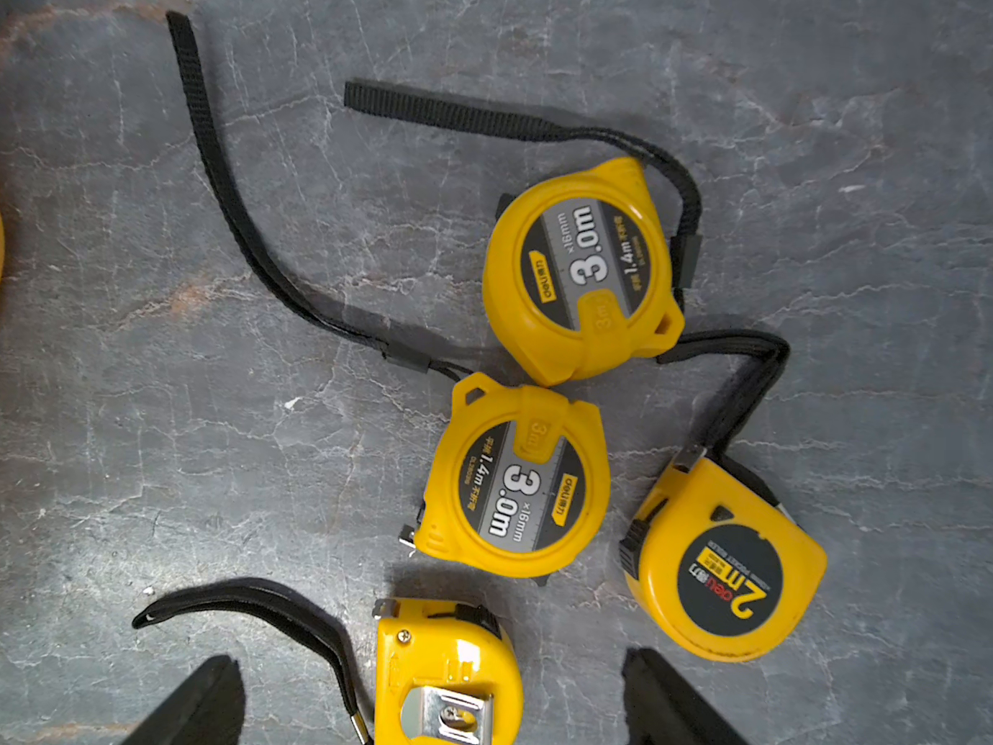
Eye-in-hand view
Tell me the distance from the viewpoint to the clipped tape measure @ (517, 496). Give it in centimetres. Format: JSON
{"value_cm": 15.8}

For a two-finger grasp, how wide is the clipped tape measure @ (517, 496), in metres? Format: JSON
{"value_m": 0.058}

